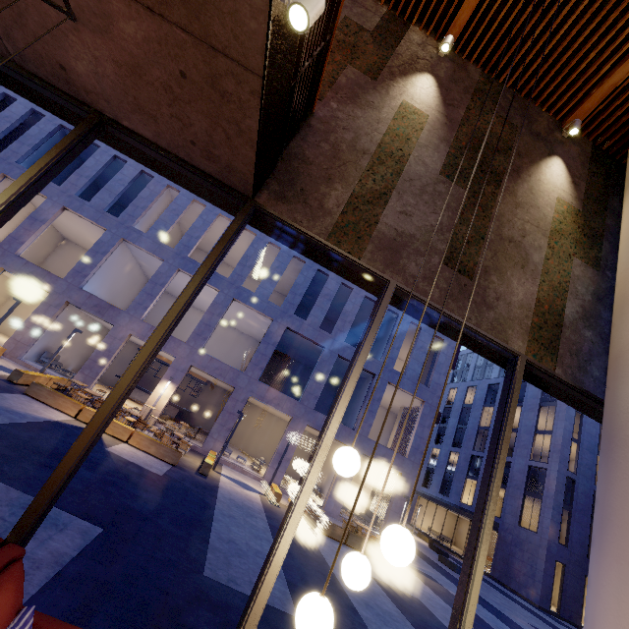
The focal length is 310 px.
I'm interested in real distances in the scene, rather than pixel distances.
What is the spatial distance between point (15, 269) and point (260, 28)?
23.3m

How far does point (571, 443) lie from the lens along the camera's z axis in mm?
29281

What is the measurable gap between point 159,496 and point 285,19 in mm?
10238

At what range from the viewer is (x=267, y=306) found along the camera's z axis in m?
21.2

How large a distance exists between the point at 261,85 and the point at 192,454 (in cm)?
1748

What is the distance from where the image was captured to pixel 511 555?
92.2 ft

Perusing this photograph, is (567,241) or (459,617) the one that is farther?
(567,241)

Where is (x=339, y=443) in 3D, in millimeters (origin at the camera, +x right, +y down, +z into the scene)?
(1702, 8777, 21359)

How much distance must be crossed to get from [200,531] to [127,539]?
2301 millimetres

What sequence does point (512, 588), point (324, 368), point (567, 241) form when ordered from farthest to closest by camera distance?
1. point (512, 588)
2. point (324, 368)
3. point (567, 241)

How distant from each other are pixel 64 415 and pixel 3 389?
2.06m

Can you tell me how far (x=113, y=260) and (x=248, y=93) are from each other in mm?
22117

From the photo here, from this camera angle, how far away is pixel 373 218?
4160 millimetres

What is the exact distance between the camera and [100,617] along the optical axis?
12.6 ft

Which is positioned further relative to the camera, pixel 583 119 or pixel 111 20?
pixel 583 119

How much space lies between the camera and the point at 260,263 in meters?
26.5

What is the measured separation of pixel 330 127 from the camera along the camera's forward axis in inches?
175

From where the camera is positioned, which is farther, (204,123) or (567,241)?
(567,241)

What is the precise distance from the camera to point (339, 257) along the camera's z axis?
13.0ft

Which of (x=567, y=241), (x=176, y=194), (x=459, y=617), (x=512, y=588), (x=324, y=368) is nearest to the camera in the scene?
(x=459, y=617)

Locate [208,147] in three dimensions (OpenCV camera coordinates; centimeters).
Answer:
(-113, -178, 336)

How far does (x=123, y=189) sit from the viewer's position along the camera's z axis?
21.1m

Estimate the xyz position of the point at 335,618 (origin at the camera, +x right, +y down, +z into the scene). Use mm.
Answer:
(453, 6521, 6742)
